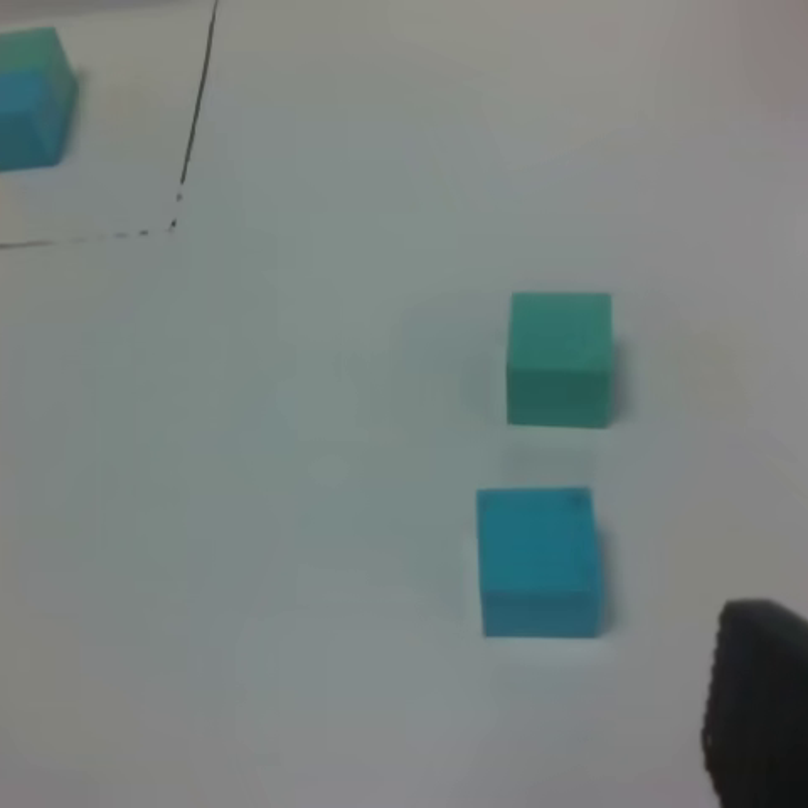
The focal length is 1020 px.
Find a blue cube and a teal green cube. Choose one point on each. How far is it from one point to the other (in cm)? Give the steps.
Blue cube: pixel (539, 554), depth ≈ 35.1 cm
Teal green cube: pixel (561, 332), depth ≈ 40.2 cm
Gap across the image ≈ 8.2 cm
Depth gap = 40.2 - 35.1 = 5.1 cm
Distance = sqrt(gap across the image^2 + depth gap^2) = sqrt(8.2^2 + 5.1^2) = 9.7 cm
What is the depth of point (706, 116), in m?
0.526
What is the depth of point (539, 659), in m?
0.364
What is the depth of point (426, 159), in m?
0.540
